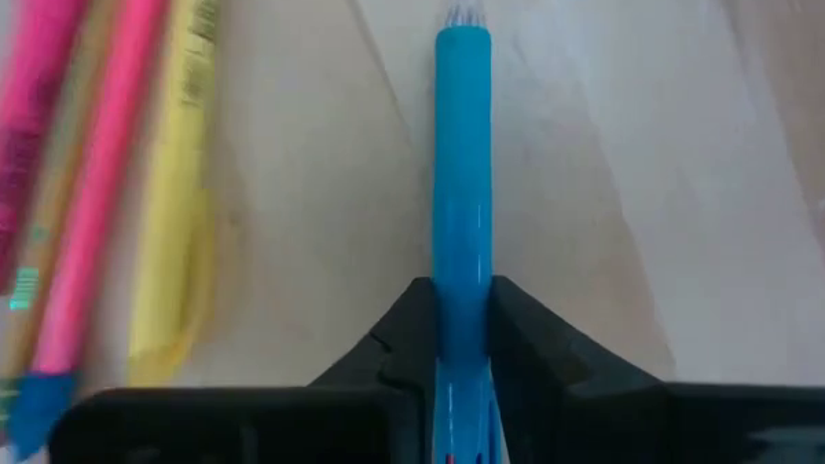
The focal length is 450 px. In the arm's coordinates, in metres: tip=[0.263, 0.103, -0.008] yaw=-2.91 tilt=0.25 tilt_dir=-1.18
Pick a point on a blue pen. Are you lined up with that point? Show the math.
Blue pen: pixel (461, 176)
Spot straight below the gripper: (456, 295)
Gap right in the picture ≈ 0.001 m
Gap up in the picture ≈ 0.029 m
Picture right, in the arm's axes = (cos(yaw), sin(yaw)) = (cos(-2.91), sin(-2.91)) = (-0.973, -0.230)
Picture up, in the arm's axes = (-sin(yaw), cos(yaw)) = (0.230, -0.973)
Move = gap right × picture right + gap up × picture up = 0.001 × (-0.973, -0.230) + 0.029 × (0.230, -0.973) = (0.006, -0.028) m
Target = tip + move = (0.263, 0.103) + (0.006, -0.028) = (0.269, 0.075) m
Distance to move = √(0.006² + (-0.028)²) = 0.029 m
Lined up (within 0.02 m)? 0.029 ≥ 0.02, so no
